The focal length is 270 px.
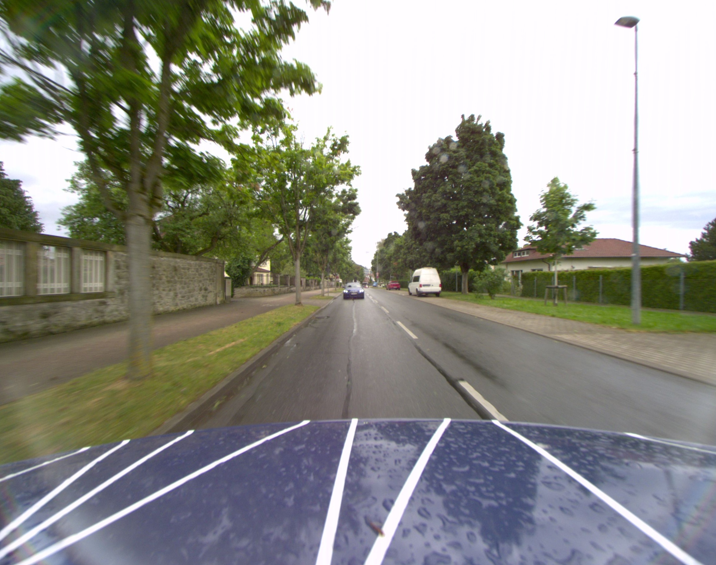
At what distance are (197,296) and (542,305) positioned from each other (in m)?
17.0

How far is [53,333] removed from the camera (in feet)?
21.6

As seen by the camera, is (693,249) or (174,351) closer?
(174,351)

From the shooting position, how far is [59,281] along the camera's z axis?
6856 mm

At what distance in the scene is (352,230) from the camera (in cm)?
2453

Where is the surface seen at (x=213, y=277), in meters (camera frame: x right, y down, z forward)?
(-7.51, -0.23, 14.15)

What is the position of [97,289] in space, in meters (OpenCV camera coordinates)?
(-7.59, 0.20, 7.87)

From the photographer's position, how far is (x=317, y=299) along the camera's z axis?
22.7m

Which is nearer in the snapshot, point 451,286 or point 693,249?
point 451,286

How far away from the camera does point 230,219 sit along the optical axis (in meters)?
15.7

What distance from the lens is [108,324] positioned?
8069 mm

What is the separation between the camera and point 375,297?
2466 centimetres

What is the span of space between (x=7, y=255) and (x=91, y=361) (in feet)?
11.5

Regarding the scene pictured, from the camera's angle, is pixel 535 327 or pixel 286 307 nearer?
pixel 535 327

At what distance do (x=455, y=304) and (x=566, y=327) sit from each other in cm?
767

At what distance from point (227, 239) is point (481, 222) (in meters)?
18.5

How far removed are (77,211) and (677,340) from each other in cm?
2009

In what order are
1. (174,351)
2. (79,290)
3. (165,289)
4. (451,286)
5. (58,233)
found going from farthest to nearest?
(451,286), (58,233), (165,289), (79,290), (174,351)

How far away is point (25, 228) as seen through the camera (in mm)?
33715

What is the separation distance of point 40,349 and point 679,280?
21.1m

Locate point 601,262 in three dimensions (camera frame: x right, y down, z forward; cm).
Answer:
(2605, -218, 2965)

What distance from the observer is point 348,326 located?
1002 centimetres

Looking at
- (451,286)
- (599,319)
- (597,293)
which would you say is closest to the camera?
(599,319)
